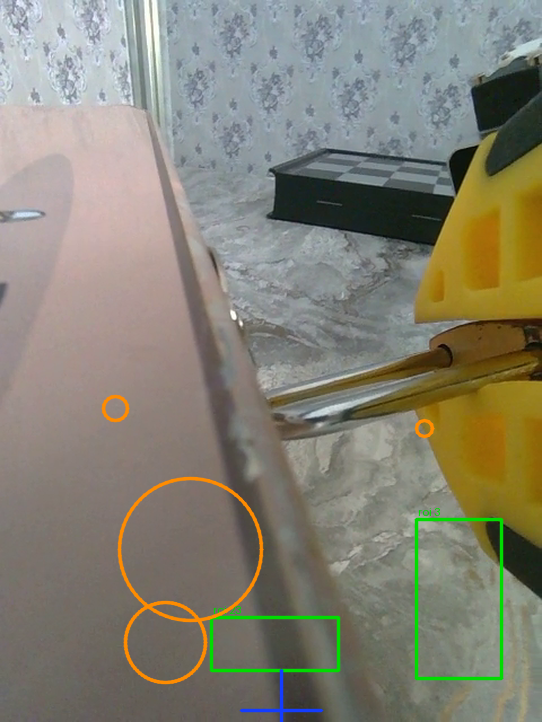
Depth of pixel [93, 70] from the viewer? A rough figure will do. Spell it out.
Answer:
five hundred sixty-nine millimetres
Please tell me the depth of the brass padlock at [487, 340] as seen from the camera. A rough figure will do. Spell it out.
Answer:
seventy-six millimetres
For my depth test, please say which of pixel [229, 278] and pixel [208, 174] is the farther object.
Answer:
pixel [208, 174]
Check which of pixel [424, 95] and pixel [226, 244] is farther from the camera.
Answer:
pixel [424, 95]
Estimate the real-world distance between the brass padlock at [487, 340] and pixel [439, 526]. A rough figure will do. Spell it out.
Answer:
seventy-eight millimetres
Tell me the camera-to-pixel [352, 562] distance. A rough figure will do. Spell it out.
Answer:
one hundred nineteen millimetres
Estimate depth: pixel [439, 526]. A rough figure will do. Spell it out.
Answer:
one hundred thirty-one millimetres
